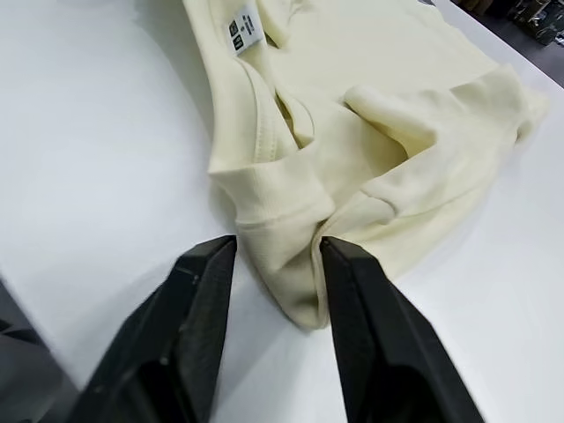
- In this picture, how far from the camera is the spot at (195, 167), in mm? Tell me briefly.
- Looks like 112 mm.
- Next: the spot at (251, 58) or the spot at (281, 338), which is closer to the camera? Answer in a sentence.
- It's the spot at (281, 338).
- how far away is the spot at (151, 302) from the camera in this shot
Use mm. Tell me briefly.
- 61 mm.
